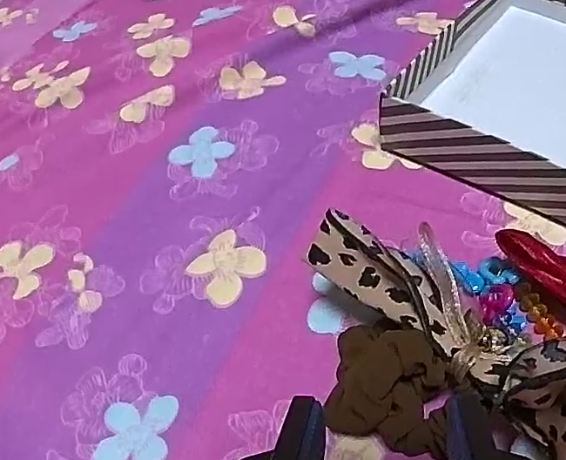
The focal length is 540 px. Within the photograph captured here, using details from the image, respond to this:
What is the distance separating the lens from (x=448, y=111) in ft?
1.014

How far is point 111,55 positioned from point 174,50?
79mm

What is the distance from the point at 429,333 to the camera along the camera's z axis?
17.7cm

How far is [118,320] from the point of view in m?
0.243

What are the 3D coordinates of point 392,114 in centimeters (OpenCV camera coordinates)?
(5.5, -6.1, 27.1)

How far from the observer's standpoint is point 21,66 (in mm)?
424

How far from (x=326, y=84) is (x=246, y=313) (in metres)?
0.173

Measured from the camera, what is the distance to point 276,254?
0.256 m

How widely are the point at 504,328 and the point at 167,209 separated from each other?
18.0 centimetres

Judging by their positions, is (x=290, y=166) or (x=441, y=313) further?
(x=290, y=166)

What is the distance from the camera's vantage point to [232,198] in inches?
11.18

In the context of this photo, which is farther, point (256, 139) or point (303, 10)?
point (303, 10)

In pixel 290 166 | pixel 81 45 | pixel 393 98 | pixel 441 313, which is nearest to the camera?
pixel 441 313

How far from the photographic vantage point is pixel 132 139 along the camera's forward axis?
0.323 meters

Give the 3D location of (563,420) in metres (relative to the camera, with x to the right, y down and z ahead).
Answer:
(0.080, 0.055, 0.132)

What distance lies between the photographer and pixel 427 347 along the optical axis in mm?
176

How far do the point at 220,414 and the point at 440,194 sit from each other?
0.156 m

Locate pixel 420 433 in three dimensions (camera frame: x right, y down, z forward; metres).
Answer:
(0.049, 0.075, 0.183)

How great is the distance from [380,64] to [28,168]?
244mm

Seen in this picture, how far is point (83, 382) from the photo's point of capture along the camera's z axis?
22.4cm

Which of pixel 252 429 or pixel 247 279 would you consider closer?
pixel 252 429

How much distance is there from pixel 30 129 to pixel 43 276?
12.9 centimetres

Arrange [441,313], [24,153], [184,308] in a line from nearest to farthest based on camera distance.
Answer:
[441,313], [184,308], [24,153]
